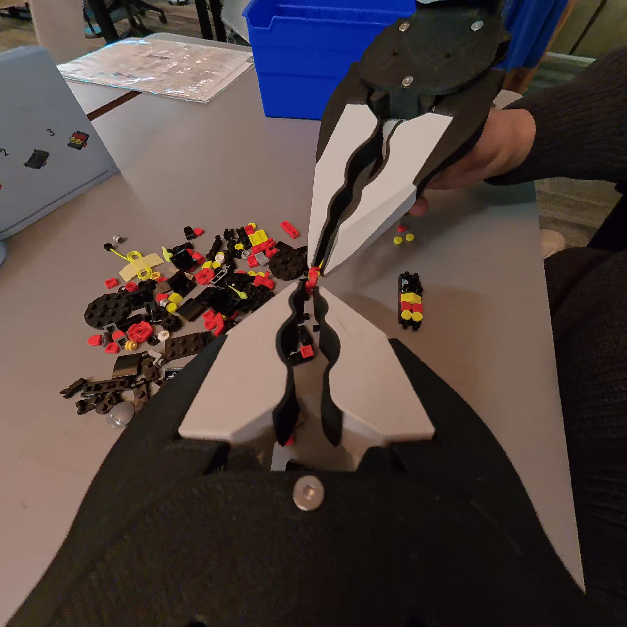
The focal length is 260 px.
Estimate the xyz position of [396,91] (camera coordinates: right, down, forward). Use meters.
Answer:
(0.047, -0.125, 0.148)

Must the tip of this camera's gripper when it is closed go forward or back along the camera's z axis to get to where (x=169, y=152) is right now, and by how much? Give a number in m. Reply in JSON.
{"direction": "forward", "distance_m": 0.177}

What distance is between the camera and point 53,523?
139 mm

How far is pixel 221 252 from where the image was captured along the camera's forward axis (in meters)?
0.241

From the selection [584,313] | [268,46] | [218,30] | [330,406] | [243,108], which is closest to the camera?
[330,406]

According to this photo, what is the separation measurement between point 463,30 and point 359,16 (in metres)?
0.433

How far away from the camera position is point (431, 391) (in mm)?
76

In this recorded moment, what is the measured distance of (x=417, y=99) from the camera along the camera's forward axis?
14.7 centimetres

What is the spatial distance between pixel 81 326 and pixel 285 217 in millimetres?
198

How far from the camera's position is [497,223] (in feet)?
0.912

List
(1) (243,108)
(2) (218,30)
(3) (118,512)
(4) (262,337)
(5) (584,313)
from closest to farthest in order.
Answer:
(3) (118,512) < (4) (262,337) < (5) (584,313) < (1) (243,108) < (2) (218,30)

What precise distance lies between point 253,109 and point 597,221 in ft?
6.185

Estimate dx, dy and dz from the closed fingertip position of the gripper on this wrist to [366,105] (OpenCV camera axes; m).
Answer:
(0.031, -0.107, 0.001)

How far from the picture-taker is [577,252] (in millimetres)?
262

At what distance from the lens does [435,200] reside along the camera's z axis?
0.294 metres

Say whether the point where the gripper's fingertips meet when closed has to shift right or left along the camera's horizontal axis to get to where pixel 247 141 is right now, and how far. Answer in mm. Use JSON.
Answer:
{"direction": "left", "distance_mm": 88}

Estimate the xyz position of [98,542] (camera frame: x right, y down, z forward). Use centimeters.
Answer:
(-3.8, 4.1, 4.7)

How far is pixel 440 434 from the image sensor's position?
65 mm

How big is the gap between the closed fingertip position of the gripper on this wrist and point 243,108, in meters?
0.403

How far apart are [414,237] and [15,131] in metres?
0.367

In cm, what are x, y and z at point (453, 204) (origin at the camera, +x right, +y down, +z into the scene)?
(15.5, -12.1, 29.2)

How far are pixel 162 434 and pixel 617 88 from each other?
33.5cm

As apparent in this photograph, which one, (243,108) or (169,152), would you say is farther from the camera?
(243,108)

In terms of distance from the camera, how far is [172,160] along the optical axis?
1.053 ft

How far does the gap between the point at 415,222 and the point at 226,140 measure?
0.887 ft

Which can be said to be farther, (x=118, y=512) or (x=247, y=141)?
(x=247, y=141)

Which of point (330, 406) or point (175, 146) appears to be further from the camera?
point (175, 146)
